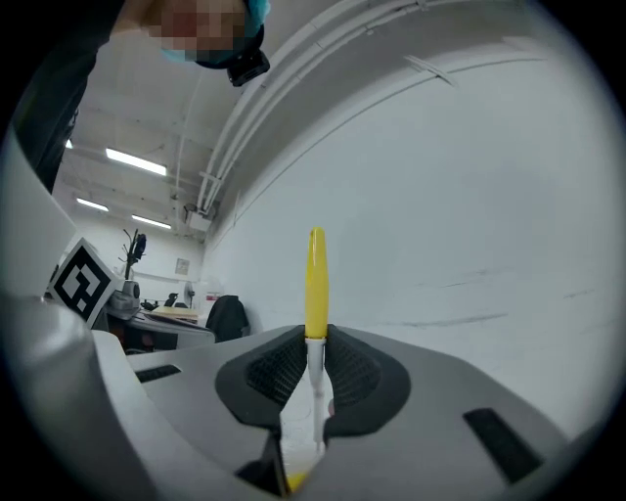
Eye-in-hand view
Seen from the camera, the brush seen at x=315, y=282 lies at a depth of 0.100 m.
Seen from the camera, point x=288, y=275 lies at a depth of 0.806 m.
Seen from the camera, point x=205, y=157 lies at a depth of 2.246 m.
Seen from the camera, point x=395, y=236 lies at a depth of 0.445 m.
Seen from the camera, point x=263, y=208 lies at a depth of 1.311 m.
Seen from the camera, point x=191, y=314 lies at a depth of 1.781 m.
